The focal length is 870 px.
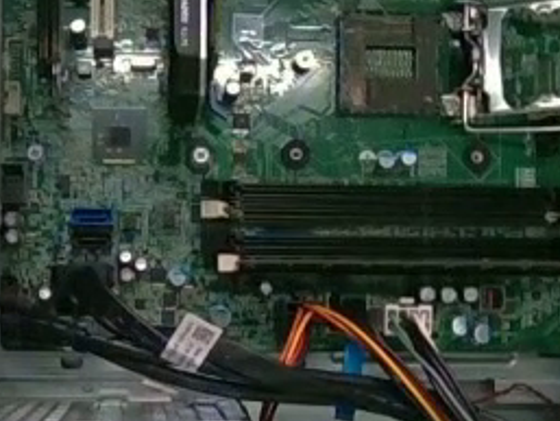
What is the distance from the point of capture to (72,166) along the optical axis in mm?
346

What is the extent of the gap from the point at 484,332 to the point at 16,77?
0.215 metres

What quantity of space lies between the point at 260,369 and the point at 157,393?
5.8cm

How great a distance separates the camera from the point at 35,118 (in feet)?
1.136

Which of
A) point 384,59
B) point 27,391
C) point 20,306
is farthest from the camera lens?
point 384,59

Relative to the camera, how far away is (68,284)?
300 millimetres

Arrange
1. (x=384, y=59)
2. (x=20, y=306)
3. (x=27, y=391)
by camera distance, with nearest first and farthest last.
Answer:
(x=20, y=306) → (x=27, y=391) → (x=384, y=59)

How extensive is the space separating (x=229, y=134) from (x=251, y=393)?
0.116 metres

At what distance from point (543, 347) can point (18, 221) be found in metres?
0.222

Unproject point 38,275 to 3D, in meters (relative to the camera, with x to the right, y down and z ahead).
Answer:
(-0.096, 0.026, 0.336)

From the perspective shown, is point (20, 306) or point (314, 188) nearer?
point (20, 306)

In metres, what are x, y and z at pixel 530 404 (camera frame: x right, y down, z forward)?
(0.106, 0.083, 0.375)

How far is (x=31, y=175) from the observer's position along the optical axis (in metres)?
0.342

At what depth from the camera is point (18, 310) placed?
0.311 meters

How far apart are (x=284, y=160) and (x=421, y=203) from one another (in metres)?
0.058

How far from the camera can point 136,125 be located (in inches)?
13.86

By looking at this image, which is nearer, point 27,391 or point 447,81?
point 27,391

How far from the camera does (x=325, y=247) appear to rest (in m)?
0.351

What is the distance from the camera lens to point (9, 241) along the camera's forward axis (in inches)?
12.96

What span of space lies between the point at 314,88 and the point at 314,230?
0.194ft

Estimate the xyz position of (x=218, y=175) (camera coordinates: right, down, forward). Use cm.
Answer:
(-2.5, -1.4, 35.6)

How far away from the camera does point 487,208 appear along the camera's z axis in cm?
36.6
